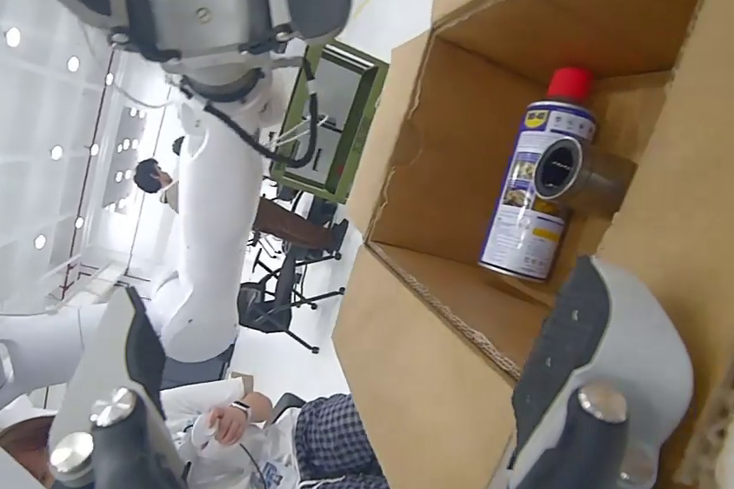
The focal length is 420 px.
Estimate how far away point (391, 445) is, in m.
0.29
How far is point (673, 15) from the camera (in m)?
0.24
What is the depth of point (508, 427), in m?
0.20
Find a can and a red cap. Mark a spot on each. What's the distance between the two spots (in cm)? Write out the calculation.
Can: pixel (539, 177), depth ≈ 34.2 cm
Red cap: pixel (570, 80), depth ≈ 37.1 cm
Difference in the image plane ≈ 10.6 cm
Depth difference = 37.1 - 34.2 = 2.9 cm
Total distance = √(difference in the image plane² + depth difference²) = √(10.6² + 2.9²) = 11.0 cm
